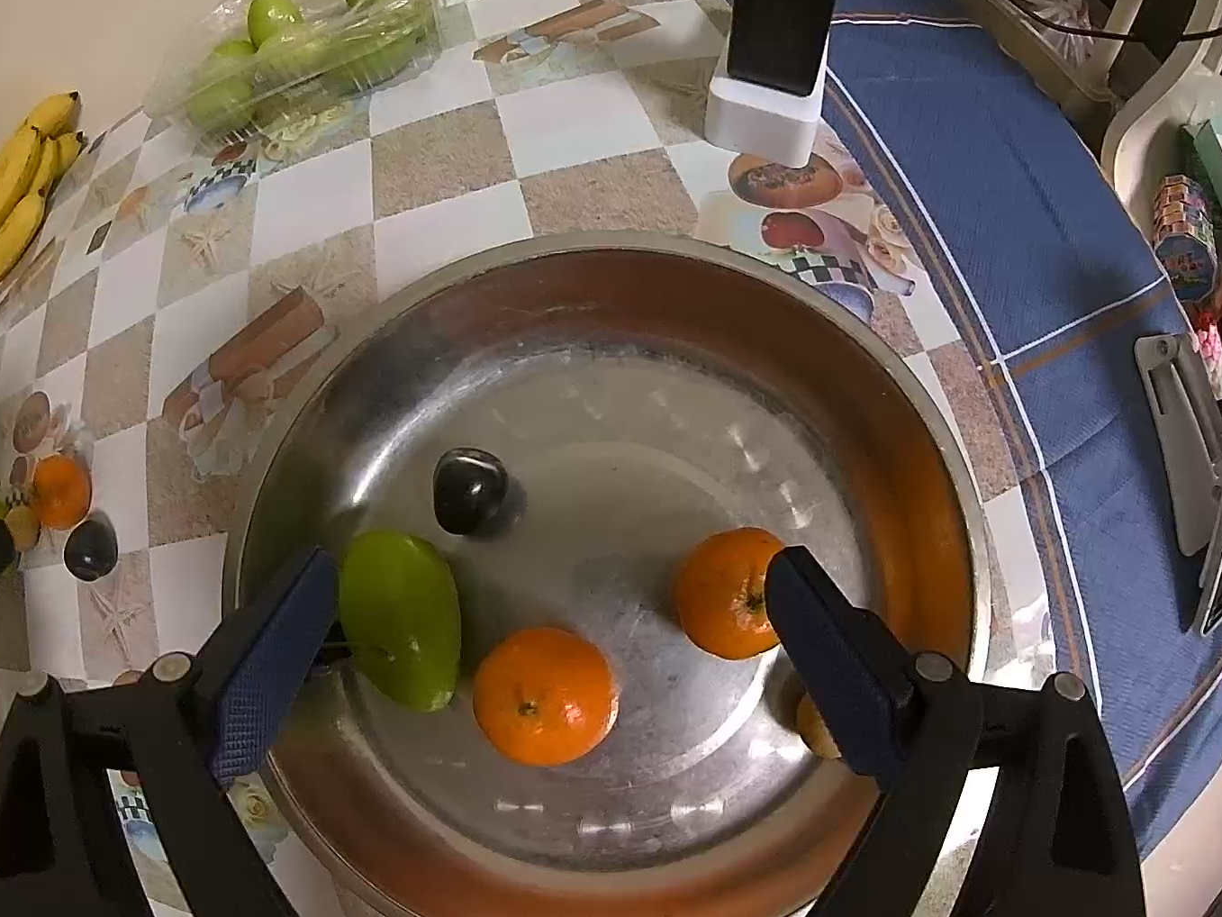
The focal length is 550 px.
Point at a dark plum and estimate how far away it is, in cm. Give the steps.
Location: (468, 485)
Edge pixels: (471, 447), (471, 533)
Apparent span = 533 − 447 = 86 px
Real span ≈ 2.6 cm
Distance = focal length × real span / apparent span = 550 × 2.6 / 86 = 16.6 cm
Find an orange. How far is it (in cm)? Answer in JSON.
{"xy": [727, 589], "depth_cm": 13.3}
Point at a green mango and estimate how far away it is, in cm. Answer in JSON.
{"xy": [405, 621], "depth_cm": 14.0}
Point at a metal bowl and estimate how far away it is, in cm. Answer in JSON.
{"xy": [923, 427], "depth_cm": 13.5}
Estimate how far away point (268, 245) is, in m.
0.23
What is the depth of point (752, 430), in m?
0.17
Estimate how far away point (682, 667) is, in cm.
15.3
